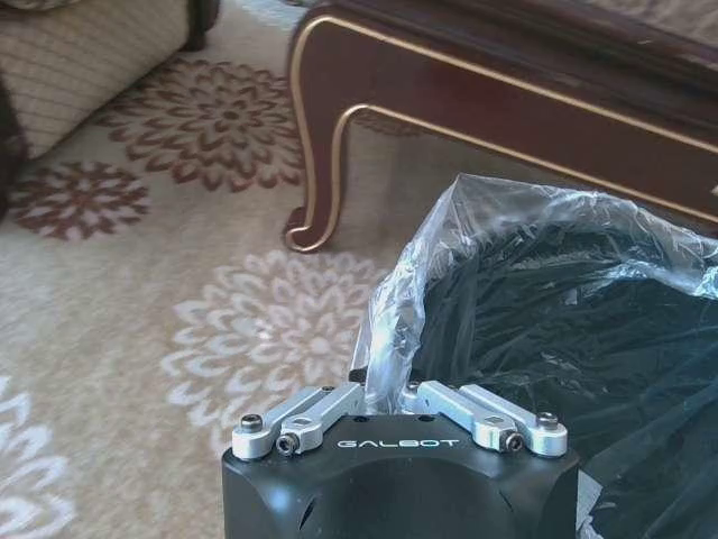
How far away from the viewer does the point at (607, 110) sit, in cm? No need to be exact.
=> 55 cm or so.
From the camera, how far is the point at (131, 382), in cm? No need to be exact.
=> Somewhere near 59 cm.
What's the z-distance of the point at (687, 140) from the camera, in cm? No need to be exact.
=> About 56 cm from the camera.
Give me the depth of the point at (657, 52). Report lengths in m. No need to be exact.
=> 0.47 m or so.
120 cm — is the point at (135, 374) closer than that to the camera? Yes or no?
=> yes
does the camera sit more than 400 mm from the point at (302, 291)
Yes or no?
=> yes
